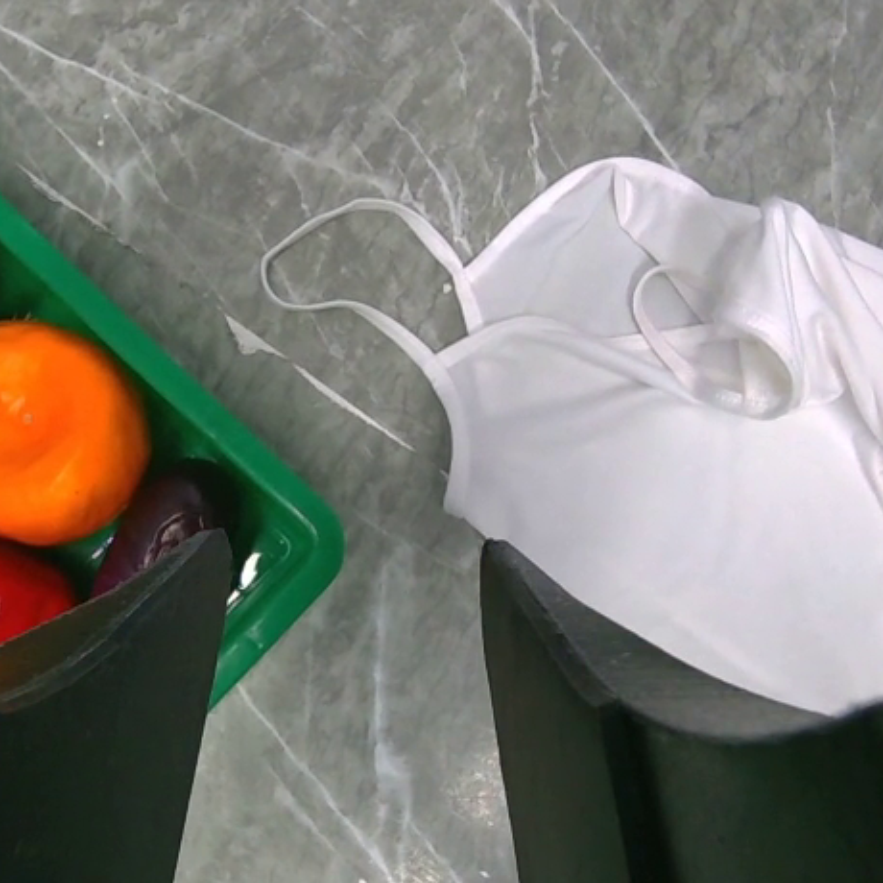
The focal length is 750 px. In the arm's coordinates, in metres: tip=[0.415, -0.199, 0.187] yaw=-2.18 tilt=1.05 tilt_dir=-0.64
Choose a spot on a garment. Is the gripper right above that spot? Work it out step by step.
Garment: pixel (724, 407)
Going straight down, the gripper lands at: (353, 574)
Gap right in the picture ≈ 0.158 m
Gap up in the picture ≈ 0.072 m
Picture right, in the arm's axes = (cos(yaw), sin(yaw)) = (cos(-2.18), sin(-2.18)) = (-0.572, -0.820)
Picture up, in the arm's axes = (-sin(yaw), cos(yaw)) = (0.820, -0.572)
Move = gap right × picture right + gap up × picture up = 0.158 × (-0.572, -0.820) + 0.072 × (0.820, -0.572) = (-0.031, -0.171) m
New position = tip + move = (0.415, -0.199) + (-0.031, -0.171) = (0.384, -0.370) m
Distance to move = √((-0.031)² + (-0.171)²) = 0.174 m
Lined up (within 0.02 m)? 0.174 ≥ 0.02, so no
